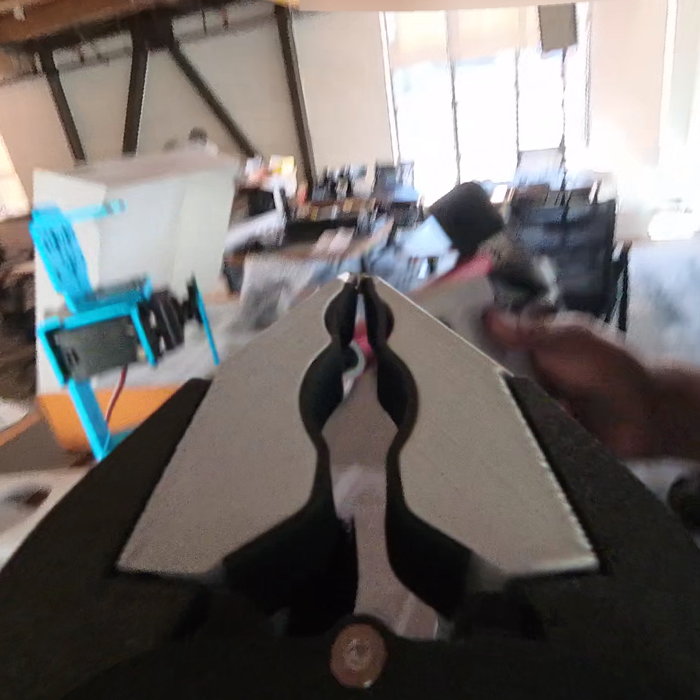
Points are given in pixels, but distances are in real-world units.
* **Euclidean distance the spot at pixel (193, 589) to the spot at pixel (602, 496):** 6 centimetres.
* **lens-to-spot at pixel (215, 413) distance:** 9 centimetres.
* **measured depth of the spot at pixel (371, 339):** 13 centimetres.
* **estimated depth of the spot at pixel (579, 304):** 237 centimetres.
* **the spot at pixel (283, 494) depth (from camera):** 7 centimetres.
* **closest to lens, the spot at pixel (602, 496) or the spot at pixel (202, 183):** The spot at pixel (602, 496).
